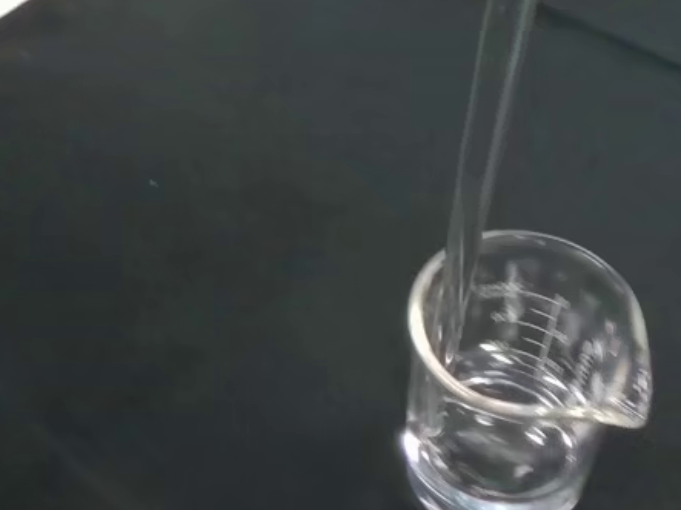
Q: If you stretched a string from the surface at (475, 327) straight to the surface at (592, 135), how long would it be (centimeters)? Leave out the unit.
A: 18.3
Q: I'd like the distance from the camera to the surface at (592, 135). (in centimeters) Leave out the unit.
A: 46.6
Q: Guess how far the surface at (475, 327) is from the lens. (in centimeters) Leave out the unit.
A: 32.2
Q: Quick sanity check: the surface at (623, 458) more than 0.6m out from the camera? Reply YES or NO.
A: NO
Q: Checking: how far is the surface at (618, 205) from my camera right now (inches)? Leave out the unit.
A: 17.2
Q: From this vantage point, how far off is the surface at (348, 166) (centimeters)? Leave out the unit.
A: 45.4
